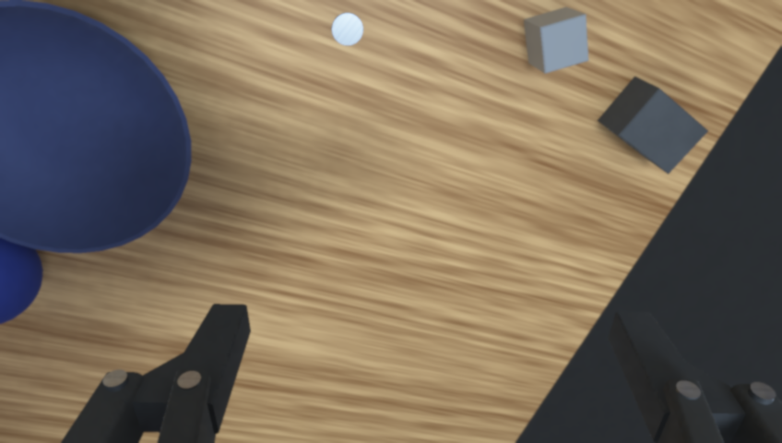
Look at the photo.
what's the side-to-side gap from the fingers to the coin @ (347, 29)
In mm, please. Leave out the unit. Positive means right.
-41
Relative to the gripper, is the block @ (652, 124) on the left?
Nope
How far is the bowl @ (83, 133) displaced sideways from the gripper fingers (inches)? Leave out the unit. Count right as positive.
-8.2
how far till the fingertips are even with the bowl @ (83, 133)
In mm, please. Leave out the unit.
227
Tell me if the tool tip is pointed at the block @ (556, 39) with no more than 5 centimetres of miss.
Nope
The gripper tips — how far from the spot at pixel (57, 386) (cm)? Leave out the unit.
43.7
